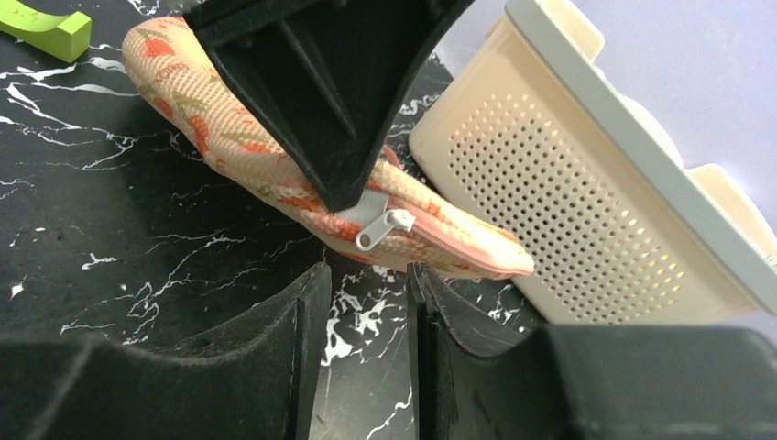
Which way should the cream slotted basket @ (x=568, y=203) slide to get farther from the centre of the photo, right or left? Answer in JSON.
Answer: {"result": "right"}
Which vertical edge of the frame is the closest one to the small green block @ (x=47, y=27), left or right? Answer in JSON.
Answer: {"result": "left"}
